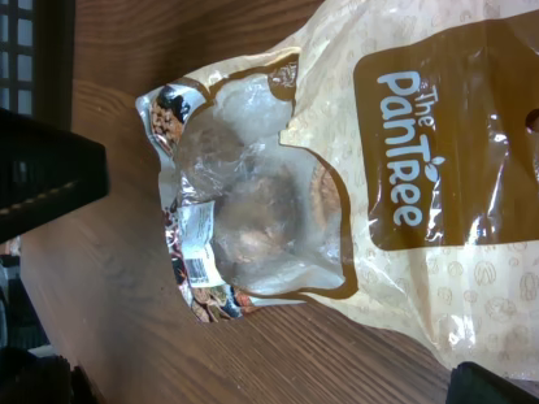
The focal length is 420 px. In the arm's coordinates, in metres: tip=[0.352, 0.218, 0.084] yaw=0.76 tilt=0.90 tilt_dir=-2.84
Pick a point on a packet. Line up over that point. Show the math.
Packet: at (378, 177)
Where the gripper would land: (429, 317)
Gap right in the picture ≈ -0.017 m
Gap up in the picture ≈ 0.048 m
Picture right, in the arm's axes = (cos(yaw), sin(yaw)) = (cos(0.76), sin(0.76)) = (0.725, 0.689)
Picture up, in the arm's axes = (-sin(yaw), cos(yaw)) = (-0.689, 0.725)
Move = gap right × picture right + gap up × picture up = -0.017 × (0.725, 0.689) + 0.048 × (-0.689, 0.725) = (-0.045, 0.023) m
Target = tip + move = (0.352, 0.218) + (-0.045, 0.023) = (0.307, 0.241) m
Length of the move = √((-0.045)² + 0.023²) = 0.051 m
Already lined up (within 0.02 m)? 0.051 ≥ 0.02, so no
